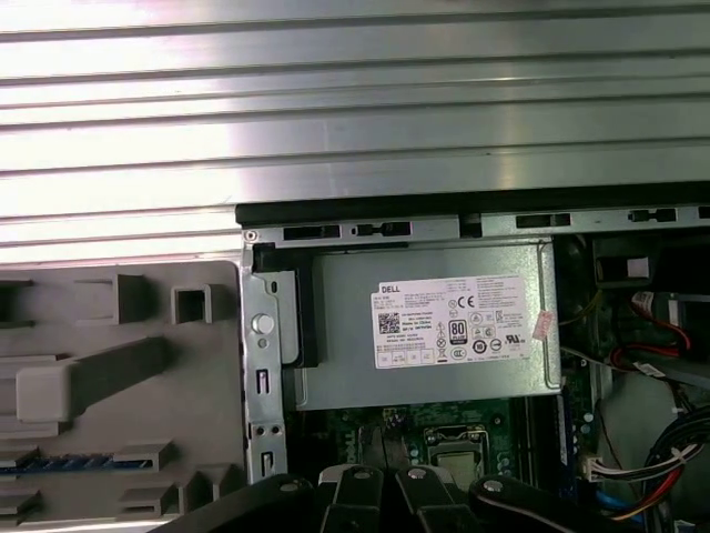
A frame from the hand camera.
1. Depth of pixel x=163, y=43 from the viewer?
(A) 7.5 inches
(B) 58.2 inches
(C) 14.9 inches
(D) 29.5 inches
(C)
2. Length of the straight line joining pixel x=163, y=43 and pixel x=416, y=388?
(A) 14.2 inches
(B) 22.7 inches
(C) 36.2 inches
(A)
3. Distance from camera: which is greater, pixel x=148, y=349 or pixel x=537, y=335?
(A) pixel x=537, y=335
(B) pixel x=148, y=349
(B)
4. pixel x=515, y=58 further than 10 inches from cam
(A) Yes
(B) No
(A)
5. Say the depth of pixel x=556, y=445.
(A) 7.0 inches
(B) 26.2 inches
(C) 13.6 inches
(C)
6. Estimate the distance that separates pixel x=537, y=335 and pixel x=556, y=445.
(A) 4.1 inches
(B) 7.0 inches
(B)
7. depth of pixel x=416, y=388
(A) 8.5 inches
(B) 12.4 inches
(A)
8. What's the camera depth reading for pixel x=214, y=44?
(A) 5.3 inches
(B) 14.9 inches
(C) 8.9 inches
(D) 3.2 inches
(B)
